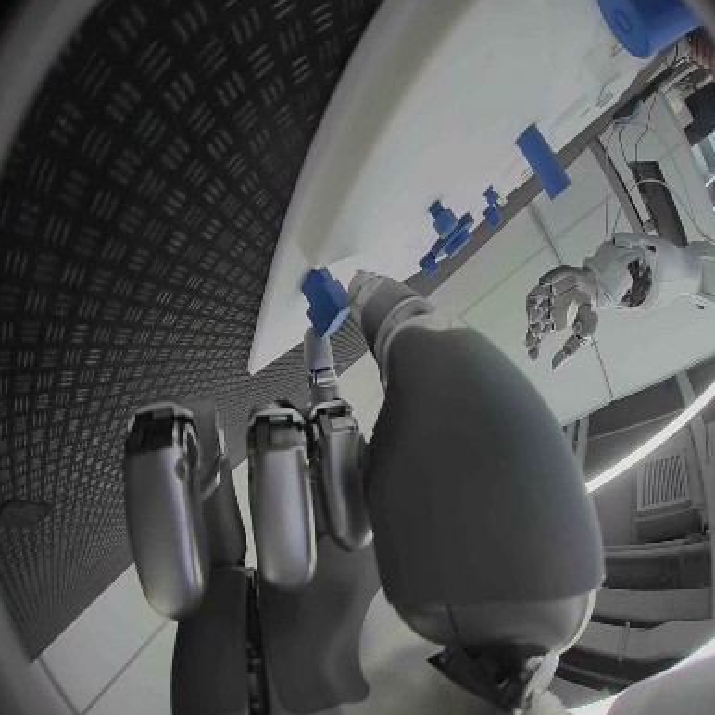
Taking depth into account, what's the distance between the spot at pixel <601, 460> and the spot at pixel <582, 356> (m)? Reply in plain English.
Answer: I'd say 2.536 metres.
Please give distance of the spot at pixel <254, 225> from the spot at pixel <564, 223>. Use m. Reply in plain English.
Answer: It's about 1.604 metres.
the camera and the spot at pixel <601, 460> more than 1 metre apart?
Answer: Yes
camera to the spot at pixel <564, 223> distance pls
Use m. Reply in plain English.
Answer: About 1.020 metres from the camera.
